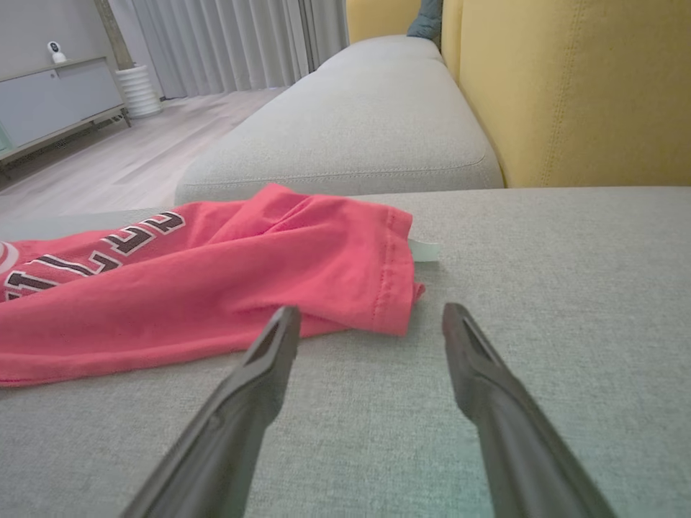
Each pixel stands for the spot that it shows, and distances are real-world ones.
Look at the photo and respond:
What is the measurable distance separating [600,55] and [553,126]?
8.5cm

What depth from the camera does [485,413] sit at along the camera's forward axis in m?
0.073

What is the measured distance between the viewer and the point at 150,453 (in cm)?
16.1

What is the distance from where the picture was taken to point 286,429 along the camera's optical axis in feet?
0.524

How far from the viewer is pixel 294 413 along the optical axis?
166mm

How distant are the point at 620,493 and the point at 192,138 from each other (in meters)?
2.569

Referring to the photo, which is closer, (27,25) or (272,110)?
(272,110)

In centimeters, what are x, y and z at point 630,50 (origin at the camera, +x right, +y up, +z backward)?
(29.8, 21.9, -36.0)

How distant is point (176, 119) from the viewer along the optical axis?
2875 mm

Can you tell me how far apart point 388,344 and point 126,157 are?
2393 mm

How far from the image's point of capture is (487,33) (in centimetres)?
74.9

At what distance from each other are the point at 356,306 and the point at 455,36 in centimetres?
157.0

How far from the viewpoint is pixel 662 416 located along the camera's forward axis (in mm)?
138

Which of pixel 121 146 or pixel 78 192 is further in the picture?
pixel 121 146

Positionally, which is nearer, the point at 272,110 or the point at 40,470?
the point at 40,470

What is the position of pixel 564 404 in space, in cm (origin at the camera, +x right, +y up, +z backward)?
(9.9, -6.6, -14.9)

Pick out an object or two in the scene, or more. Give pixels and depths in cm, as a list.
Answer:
- low cabinet (12, 108): 202.9 cm

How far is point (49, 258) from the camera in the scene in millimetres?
248
